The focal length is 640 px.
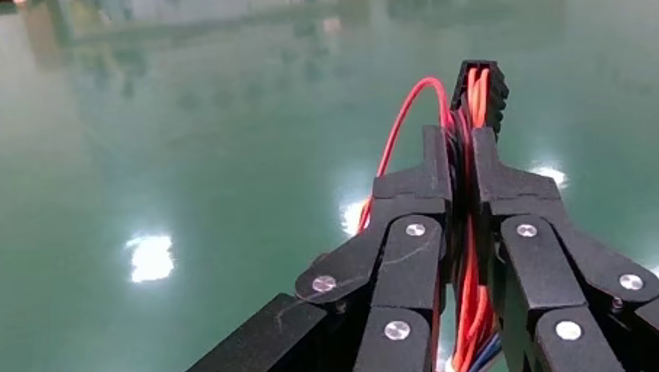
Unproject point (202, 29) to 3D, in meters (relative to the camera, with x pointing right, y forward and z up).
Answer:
(-0.976, 5.076, 1.232)

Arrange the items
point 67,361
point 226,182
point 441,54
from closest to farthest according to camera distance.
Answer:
1. point 67,361
2. point 226,182
3. point 441,54

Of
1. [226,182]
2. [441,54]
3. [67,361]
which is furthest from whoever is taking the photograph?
[441,54]

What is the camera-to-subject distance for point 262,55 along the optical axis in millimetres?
4393

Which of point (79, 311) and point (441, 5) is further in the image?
point (441, 5)

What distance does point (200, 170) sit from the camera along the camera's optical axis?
300.9 centimetres

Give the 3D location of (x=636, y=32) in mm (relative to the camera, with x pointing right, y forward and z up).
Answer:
(2216, 4271, 1106)

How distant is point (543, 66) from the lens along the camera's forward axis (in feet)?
12.579

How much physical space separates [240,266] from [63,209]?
0.931 meters

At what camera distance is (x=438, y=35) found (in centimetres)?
455.4

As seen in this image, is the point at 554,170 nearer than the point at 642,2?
Yes

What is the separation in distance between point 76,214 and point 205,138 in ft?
2.503

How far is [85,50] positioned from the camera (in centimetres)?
480.8

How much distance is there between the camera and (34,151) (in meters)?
3.330

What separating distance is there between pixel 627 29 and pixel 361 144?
2538mm

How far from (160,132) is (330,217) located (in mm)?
1293

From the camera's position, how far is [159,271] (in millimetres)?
2366

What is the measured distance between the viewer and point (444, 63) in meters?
4.006

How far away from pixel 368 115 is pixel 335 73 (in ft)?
2.372

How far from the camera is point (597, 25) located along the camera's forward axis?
4.472 meters

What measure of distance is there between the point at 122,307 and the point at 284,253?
555 mm

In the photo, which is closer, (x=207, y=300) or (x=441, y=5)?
(x=207, y=300)

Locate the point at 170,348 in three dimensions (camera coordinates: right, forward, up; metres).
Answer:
(-0.464, 2.015, -0.482)
